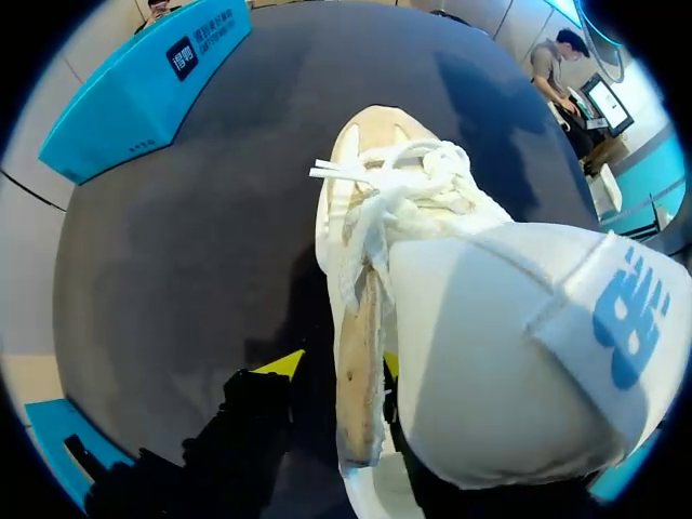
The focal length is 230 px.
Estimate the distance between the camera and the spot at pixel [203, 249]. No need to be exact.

Around 0.16 m.

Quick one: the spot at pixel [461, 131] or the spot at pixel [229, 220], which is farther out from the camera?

the spot at pixel [461, 131]

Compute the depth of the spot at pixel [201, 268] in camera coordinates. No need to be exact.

Close to 0.16 m.

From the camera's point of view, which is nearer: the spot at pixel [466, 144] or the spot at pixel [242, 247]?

The nearer one is the spot at pixel [242, 247].

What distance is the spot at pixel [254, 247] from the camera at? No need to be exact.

Depth: 0.16 m.

